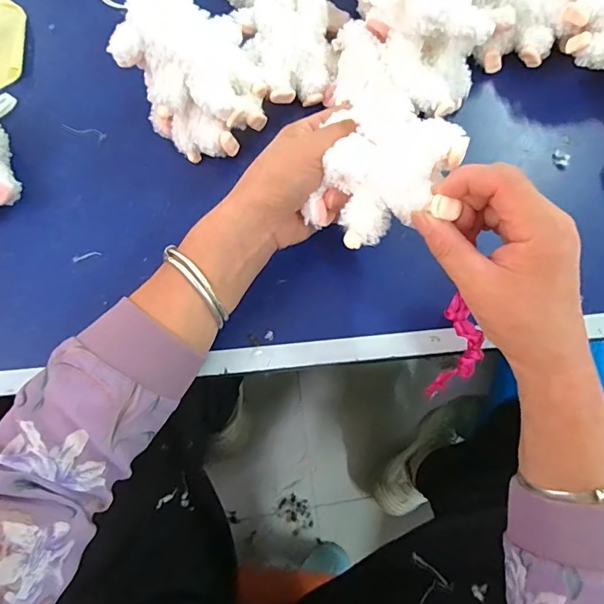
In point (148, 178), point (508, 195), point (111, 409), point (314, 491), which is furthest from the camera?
point (314, 491)

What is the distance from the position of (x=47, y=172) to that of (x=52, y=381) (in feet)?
0.72

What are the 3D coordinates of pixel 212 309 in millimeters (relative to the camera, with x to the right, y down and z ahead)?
(-63, 4, 325)

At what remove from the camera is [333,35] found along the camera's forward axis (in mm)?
411

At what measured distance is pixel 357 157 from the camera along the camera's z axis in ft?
0.97

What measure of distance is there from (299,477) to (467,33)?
0.75 meters

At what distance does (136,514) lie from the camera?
43.2 cm

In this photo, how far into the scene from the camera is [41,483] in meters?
0.29

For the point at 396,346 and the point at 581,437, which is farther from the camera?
the point at 396,346

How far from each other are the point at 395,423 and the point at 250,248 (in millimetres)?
655

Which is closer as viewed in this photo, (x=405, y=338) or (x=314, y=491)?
(x=405, y=338)

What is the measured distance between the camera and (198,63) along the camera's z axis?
0.37 m

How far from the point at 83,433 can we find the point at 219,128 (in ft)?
0.85

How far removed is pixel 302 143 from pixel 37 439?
0.838 ft

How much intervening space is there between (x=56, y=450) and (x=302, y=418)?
61.1 cm

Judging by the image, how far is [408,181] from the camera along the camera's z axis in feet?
0.92

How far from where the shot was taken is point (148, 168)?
42.0 centimetres

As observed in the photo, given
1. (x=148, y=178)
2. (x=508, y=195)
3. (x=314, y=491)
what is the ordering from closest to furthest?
(x=508, y=195) → (x=148, y=178) → (x=314, y=491)

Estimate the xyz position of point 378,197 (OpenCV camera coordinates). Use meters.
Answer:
(0.051, -0.070, 0.295)

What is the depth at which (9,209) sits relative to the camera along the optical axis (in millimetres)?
414

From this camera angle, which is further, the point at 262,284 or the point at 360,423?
the point at 360,423

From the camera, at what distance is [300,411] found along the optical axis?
87.7cm

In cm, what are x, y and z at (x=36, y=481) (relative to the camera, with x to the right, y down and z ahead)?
(-15.9, 10.7, 28.6)
